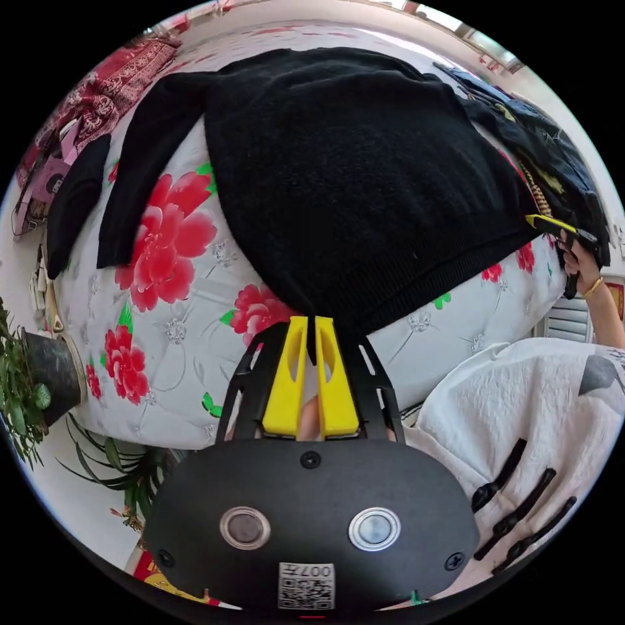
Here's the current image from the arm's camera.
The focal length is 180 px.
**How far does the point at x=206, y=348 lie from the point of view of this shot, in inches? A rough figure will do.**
8 inches

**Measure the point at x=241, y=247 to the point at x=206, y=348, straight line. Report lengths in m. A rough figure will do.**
0.13 metres

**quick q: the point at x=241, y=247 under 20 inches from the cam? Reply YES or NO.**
YES

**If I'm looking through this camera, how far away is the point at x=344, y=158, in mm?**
167 millimetres

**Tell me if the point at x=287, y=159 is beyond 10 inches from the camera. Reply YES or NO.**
NO

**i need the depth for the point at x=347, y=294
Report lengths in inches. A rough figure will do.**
8 inches

